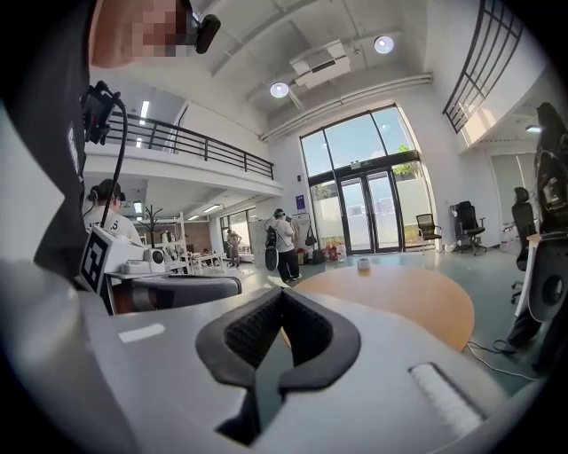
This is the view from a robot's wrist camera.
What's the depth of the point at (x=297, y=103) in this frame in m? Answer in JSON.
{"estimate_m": 3.13}
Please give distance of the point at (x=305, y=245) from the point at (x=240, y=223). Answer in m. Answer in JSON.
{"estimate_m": 2.85}
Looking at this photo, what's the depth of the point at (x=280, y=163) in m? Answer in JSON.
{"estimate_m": 4.17}
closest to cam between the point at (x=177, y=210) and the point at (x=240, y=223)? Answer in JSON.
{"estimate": "point at (x=177, y=210)"}
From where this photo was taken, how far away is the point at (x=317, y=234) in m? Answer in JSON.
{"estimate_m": 3.87}
